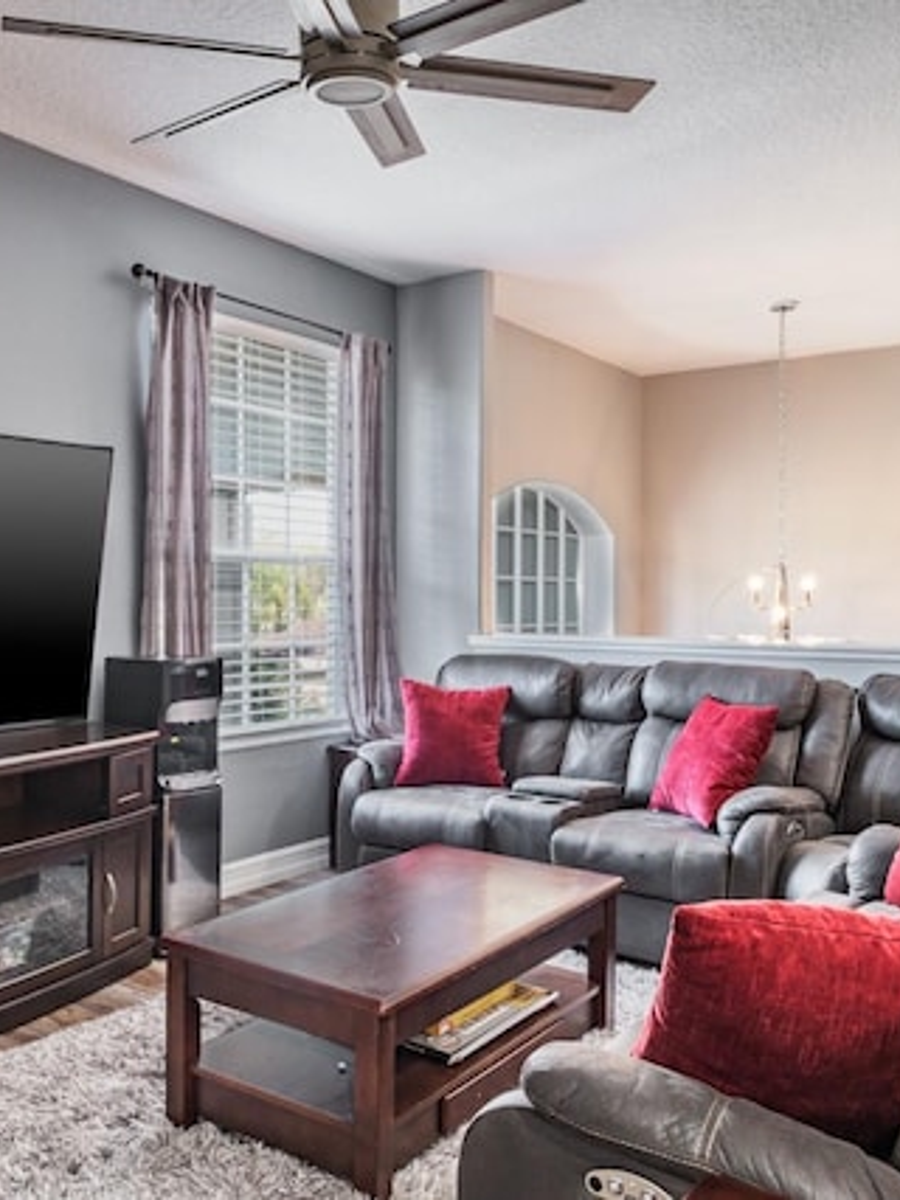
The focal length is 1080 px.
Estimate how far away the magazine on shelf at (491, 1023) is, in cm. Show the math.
Endpoints: (426, 1056), (541, 985)
Physical size ~ 34.3 cm
Apparent size = sqrt((541 - 426)**2 + (1056 - 985)**2) = 135 px
Distance from the camera = focal length * physical size / apparent size = 1080 * 34.3 / 135 = 274.4 cm
